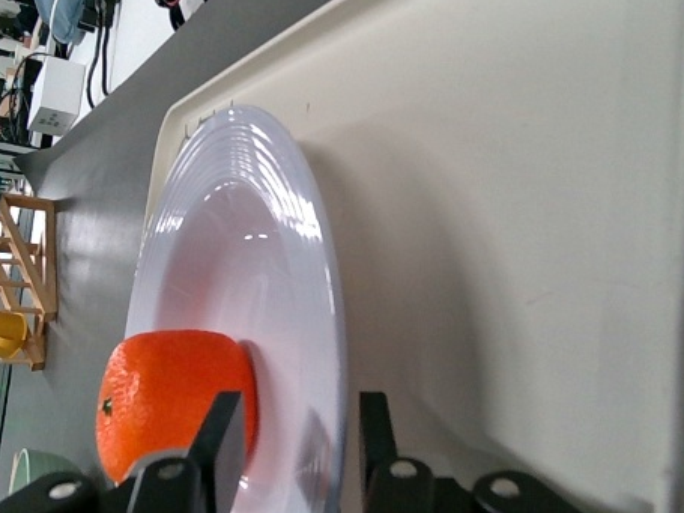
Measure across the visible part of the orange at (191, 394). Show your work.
Physical size ≈ 6.2 cm
Edges: (96, 415), (256, 380)
Size in pixels = √((256 − 96)² + (415 − 380)²) = 164 px
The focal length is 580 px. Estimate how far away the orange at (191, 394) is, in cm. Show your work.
Distance = focal length × physical size ÷ size in pixels = 580 × 6.2 ÷ 164 = 21.9 cm
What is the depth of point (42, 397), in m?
0.85
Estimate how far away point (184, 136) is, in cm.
40.3
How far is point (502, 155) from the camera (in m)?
0.16
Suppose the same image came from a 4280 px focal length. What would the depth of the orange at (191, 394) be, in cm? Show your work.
Distance = focal length × physical size ÷ size in pixels = 4280 × 6.2 ÷ 164 = 161.8 cm
